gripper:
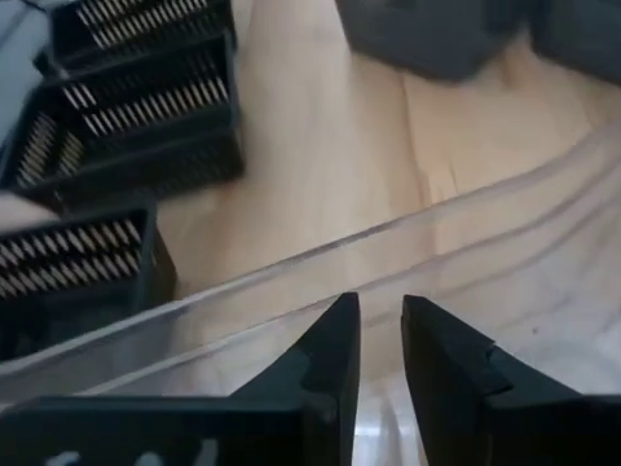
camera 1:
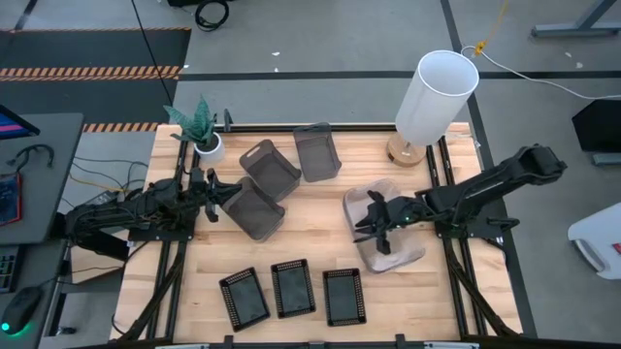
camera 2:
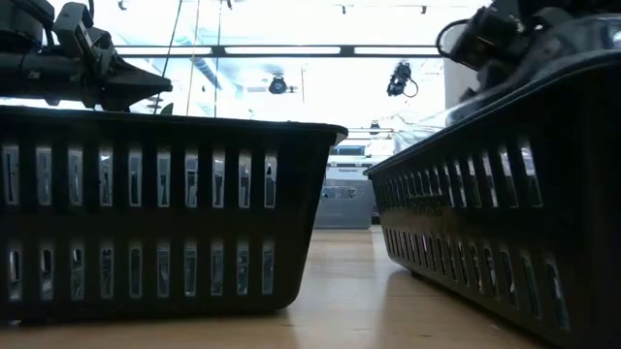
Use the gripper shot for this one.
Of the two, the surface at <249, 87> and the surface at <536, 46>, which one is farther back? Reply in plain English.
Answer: Depth comparison of the surface at <249, 87> and the surface at <536, 46>: the farther is the surface at <249, 87>.
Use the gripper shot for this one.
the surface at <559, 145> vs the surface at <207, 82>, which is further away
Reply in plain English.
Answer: Between the surface at <207, 82> and the surface at <559, 145>, the one that lies farther from the camera is the surface at <207, 82>.
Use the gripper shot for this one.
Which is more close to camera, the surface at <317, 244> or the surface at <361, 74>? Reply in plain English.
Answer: Comparing the surface at <317, 244> with the surface at <361, 74>, the nearer to the camera is the surface at <317, 244>.
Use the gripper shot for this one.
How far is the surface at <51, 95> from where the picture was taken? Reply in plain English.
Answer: The camera sees the surface at <51, 95> at a depth of 33.4 cm.
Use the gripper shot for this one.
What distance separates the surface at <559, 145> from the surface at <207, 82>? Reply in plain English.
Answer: The 3D distance between the surface at <559, 145> and the surface at <207, 82> comes to 26.1 cm.
